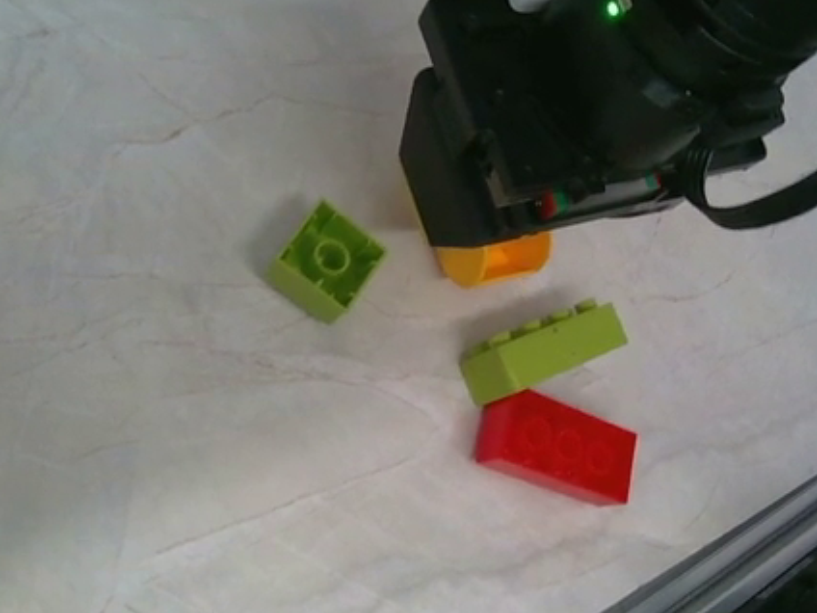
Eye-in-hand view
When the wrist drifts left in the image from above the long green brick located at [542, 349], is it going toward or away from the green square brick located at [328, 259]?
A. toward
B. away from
A
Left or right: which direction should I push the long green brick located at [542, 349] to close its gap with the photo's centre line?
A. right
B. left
B
